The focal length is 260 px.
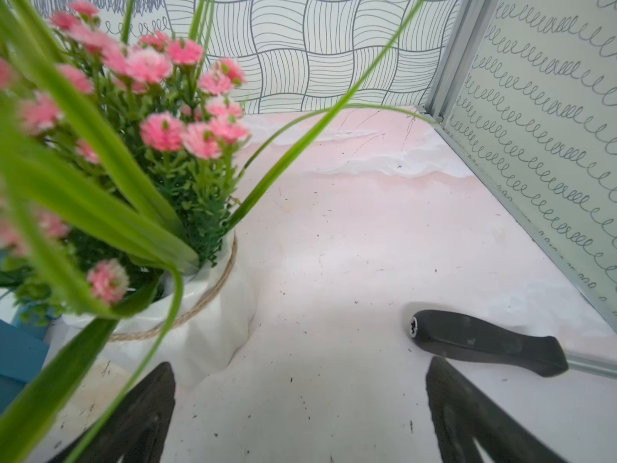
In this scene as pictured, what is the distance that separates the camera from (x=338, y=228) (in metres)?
0.24

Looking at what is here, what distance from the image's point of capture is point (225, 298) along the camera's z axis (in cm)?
12.8

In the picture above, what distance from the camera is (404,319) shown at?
19.1 centimetres

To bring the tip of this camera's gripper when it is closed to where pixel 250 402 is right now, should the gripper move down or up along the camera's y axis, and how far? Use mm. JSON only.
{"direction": "down", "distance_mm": 44}

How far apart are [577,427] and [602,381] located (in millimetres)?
40

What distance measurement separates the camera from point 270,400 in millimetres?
153

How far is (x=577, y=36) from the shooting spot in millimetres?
260

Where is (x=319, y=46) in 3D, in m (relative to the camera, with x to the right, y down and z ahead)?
(0.015, -0.239, 0.356)

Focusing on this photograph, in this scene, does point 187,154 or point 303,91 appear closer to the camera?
point 187,154

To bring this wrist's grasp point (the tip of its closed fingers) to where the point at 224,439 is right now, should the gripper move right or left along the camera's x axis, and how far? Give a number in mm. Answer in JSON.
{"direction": "left", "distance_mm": 42}

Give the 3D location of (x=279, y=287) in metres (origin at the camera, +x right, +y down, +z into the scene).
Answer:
(-0.023, 0.040, 0.200)

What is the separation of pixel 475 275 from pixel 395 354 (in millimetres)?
101

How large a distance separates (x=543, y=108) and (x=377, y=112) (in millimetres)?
188

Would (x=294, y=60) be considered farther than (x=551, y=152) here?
Yes

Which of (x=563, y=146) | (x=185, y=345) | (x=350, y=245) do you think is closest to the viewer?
(x=185, y=345)

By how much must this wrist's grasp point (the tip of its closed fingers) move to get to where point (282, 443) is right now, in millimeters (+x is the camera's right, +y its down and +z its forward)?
(-10, 57, 45)

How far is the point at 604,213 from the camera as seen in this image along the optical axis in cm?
25.5

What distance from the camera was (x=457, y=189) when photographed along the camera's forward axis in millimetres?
288

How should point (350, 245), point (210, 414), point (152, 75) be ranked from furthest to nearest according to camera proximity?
1. point (350, 245)
2. point (210, 414)
3. point (152, 75)

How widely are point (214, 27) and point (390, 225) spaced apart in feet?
1.03

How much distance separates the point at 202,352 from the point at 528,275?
25.5cm

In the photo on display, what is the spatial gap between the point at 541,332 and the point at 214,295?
0.737 feet

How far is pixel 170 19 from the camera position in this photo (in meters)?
0.30

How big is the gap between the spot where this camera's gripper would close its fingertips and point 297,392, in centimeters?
7.3

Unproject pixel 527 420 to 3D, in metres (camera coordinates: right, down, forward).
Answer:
(0.126, 0.102, 0.158)

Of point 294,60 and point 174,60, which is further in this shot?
point 294,60

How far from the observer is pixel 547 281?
0.725ft
